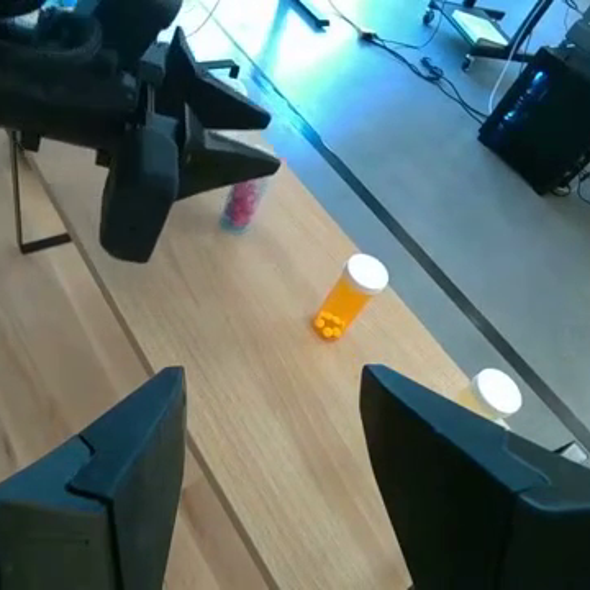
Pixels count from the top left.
How far does the hand need to go straight ahead to be even with the pink bottle at pixel (241, 200)? Reply in plain English.
Something like 275mm.
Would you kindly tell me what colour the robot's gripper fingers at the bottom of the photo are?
Black or very dark grey
What's the lateral misalignment of the pink bottle at pixel (241, 200) relative to the jaws? Reply in plain English.
4mm to the left.
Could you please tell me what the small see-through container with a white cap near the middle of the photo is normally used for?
It is normally used for holding pills or other medicine.
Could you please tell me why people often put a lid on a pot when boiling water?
A lid keeps the heat in, so the water boils faster.
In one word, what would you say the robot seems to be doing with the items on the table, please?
Sorting
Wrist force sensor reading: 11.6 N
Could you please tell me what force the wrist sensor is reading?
11.6 N
